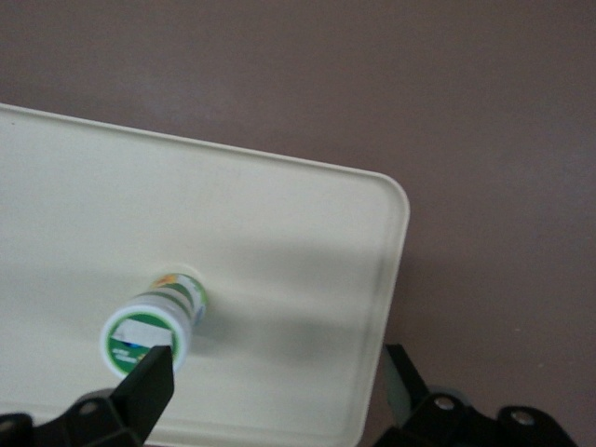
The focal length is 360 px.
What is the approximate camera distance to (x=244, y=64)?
29.1cm

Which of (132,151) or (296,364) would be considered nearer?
(132,151)

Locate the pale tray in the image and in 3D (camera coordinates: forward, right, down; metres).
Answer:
[307,233], at (0.312, 0.005, 0.008)

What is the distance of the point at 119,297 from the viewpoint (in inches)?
12.01

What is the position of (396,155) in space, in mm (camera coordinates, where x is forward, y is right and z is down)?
(311, 81, -60)

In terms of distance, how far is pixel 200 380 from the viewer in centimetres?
32.1

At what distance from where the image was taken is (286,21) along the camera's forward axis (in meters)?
0.289

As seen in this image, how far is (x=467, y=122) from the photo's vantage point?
313mm

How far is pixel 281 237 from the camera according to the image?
31.1 cm

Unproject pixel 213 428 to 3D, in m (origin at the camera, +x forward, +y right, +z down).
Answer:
(0.328, -0.081, 0.189)

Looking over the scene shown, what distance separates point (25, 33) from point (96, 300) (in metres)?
0.217

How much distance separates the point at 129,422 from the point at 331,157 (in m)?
0.245

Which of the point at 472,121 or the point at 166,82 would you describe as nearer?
the point at 166,82

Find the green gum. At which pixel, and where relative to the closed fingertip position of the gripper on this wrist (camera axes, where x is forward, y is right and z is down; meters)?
[154, 329], offset (0.065, -0.081, 0.012)

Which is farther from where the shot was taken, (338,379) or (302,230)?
(338,379)

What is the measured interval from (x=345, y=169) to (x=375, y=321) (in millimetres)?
141

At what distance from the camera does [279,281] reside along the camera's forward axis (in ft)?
1.035

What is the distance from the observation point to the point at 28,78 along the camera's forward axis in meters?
0.278

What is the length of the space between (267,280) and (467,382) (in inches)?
8.67
